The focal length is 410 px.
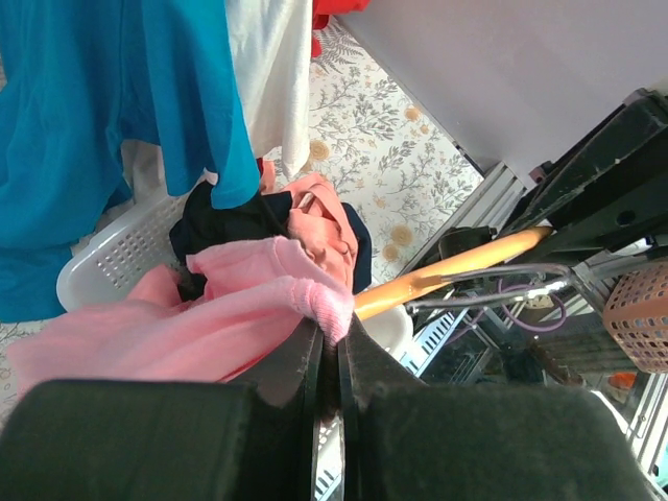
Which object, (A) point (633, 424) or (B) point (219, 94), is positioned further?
(A) point (633, 424)

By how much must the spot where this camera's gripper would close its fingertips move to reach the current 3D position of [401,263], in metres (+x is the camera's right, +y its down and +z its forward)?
(0.111, -0.006, 0.527)

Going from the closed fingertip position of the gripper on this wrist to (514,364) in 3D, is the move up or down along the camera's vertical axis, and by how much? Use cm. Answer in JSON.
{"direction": "down", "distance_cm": 29.0}

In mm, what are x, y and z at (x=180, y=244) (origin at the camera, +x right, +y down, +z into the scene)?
(-196, -14, 505)

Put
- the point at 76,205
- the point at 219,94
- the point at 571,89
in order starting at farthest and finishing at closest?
the point at 571,89 → the point at 76,205 → the point at 219,94

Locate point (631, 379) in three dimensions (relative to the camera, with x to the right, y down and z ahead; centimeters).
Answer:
(60.2, 25.2, 81.8)

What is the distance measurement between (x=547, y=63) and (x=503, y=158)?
0.205m

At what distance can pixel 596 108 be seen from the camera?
0.647m

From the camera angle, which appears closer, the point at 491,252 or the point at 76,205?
the point at 491,252

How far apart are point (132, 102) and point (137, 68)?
3.5 cm

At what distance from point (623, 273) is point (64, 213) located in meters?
0.925

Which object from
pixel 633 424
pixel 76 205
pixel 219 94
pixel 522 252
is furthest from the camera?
pixel 633 424

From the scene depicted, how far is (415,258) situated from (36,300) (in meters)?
0.538

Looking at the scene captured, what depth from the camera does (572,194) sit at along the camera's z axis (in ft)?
0.785

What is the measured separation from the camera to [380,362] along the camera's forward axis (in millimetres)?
87

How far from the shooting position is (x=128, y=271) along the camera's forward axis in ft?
1.633

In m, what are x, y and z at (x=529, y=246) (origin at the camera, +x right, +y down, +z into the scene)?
(0.117, -0.006, 0.244)

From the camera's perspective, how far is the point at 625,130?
0.723ft

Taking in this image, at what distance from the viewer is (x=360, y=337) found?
104 mm

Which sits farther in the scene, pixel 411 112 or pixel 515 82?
pixel 411 112

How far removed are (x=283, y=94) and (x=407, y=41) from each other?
1.829 ft

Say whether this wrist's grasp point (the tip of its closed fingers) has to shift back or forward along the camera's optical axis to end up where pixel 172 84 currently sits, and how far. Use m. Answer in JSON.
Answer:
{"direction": "forward", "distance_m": 0.074}

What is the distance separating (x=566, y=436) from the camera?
0.104 ft

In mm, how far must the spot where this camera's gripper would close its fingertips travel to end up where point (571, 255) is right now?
198

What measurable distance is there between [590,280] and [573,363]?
0.249 metres

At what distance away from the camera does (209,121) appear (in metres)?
0.236

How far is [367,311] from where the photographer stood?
19.2 cm
